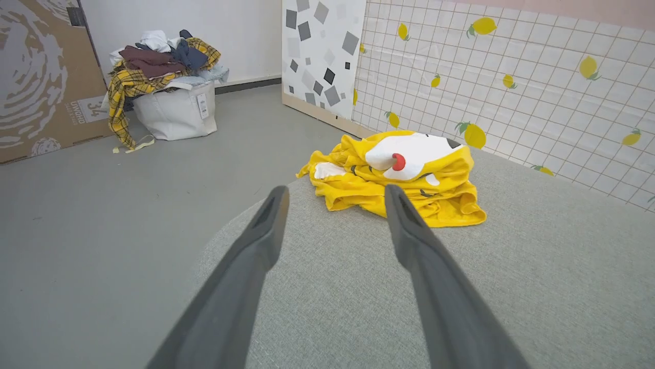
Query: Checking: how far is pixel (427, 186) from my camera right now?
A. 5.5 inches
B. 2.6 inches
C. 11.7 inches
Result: C
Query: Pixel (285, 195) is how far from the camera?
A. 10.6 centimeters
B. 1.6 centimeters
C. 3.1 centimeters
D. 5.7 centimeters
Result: A
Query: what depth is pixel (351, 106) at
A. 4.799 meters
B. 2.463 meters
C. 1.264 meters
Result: C
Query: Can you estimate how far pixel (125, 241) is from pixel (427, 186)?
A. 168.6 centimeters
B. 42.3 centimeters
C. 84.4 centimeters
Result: C
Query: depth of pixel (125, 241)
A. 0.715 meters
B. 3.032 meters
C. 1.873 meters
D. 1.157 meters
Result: A
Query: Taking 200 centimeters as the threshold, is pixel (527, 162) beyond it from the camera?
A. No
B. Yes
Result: A
